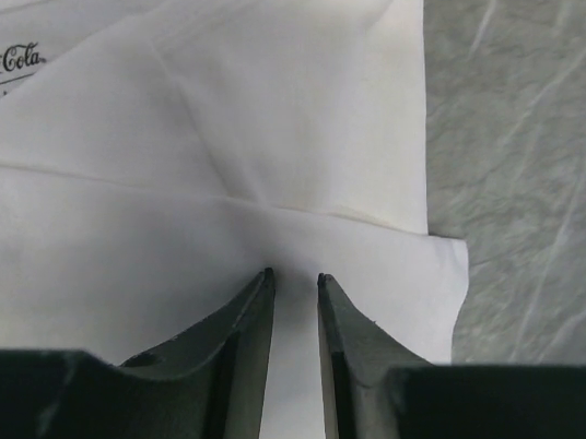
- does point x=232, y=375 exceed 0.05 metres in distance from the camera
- yes
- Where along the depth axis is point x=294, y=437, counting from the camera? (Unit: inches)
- It's about 7.1 inches away.
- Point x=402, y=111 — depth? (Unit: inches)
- 6.7 inches.
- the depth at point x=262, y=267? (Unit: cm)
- Its depth is about 15.2 centimetres.
